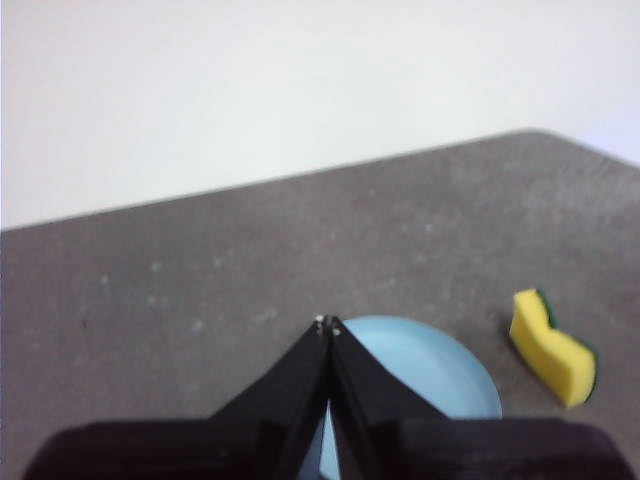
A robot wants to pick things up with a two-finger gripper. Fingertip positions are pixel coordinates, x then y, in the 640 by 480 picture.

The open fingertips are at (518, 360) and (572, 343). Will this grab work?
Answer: Yes

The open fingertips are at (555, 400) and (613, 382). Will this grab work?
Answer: No

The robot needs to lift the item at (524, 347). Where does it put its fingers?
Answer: [[505, 344], [571, 336]]

